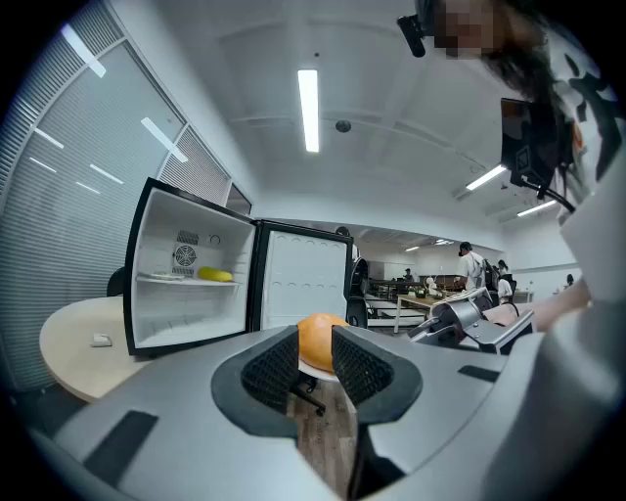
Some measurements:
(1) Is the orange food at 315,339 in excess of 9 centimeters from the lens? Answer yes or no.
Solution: yes
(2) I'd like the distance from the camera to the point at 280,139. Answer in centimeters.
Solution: approximately 240 centimeters
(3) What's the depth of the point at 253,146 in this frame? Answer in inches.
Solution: approximately 95 inches
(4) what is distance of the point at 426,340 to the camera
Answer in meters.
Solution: approximately 0.13 meters
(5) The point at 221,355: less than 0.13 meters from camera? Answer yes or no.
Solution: yes
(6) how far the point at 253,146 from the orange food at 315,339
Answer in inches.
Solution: approximately 131 inches
